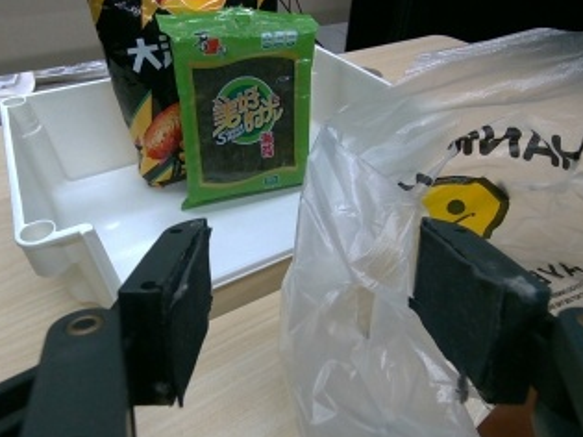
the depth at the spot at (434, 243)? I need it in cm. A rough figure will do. Roughly 9 cm.
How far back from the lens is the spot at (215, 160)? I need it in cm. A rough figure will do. 31 cm, roughly.
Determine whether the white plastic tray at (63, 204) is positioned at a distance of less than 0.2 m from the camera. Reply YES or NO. NO
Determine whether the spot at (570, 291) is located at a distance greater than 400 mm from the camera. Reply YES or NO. NO
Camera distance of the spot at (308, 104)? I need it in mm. I'd say 322 mm.
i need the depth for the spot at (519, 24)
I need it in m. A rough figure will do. The spot at (519, 24) sits about 1.19 m away.
